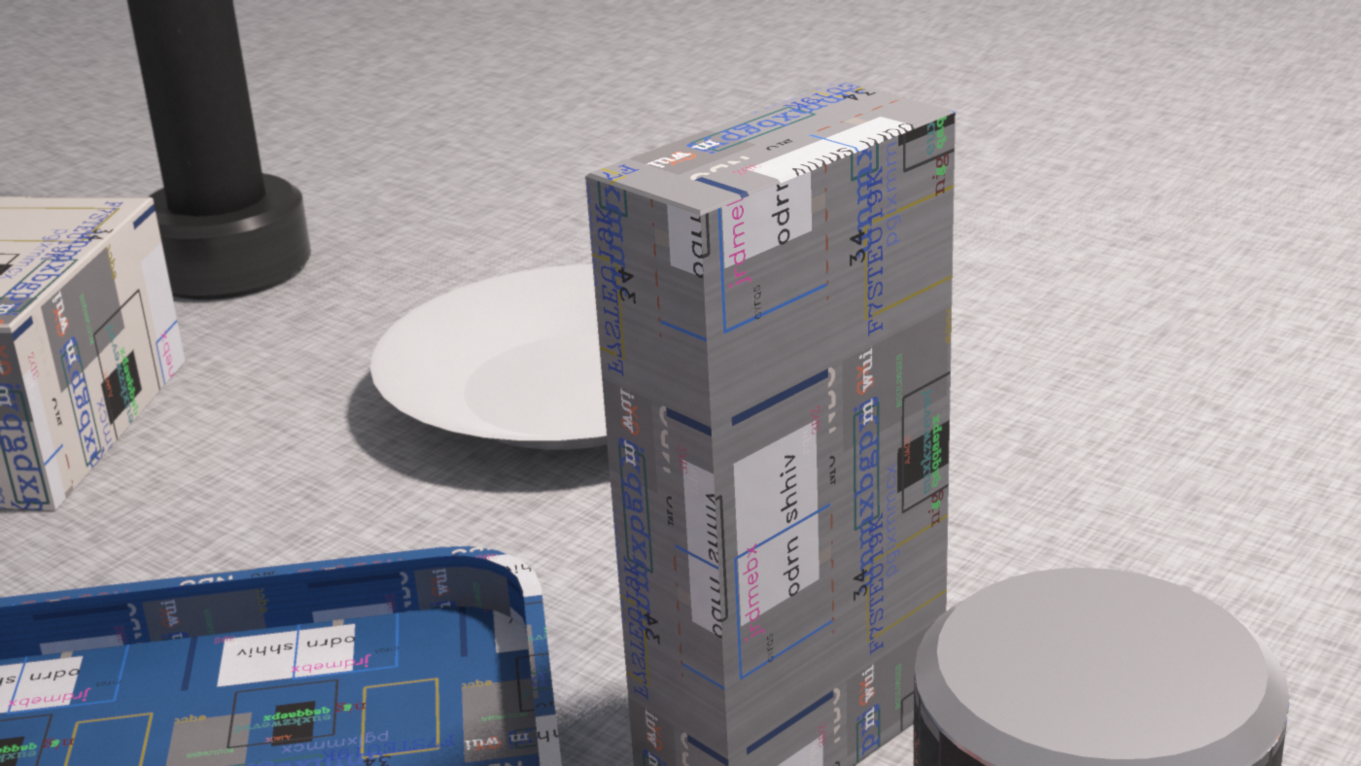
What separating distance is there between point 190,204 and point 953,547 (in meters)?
0.39

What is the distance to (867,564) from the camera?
18.11 inches

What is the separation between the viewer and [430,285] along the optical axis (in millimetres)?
792

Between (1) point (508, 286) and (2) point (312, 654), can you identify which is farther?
(1) point (508, 286)

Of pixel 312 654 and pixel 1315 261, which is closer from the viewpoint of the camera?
pixel 312 654

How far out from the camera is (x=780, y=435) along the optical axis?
0.42 meters

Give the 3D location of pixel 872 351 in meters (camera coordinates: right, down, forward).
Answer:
(0.047, -0.008, 0.434)

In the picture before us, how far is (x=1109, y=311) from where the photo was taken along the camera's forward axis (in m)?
0.73

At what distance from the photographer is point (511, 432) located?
65.4 cm

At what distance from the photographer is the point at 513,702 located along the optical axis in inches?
20.22

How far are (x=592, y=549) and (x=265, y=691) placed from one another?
0.391 feet

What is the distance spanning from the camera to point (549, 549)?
591 millimetres

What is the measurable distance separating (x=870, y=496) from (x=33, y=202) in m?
0.41

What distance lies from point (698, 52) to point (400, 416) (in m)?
0.47

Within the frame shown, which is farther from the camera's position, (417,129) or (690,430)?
(417,129)

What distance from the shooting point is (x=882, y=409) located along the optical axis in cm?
44.4

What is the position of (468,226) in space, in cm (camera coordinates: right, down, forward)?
(-10.2, -7.5, 85.3)
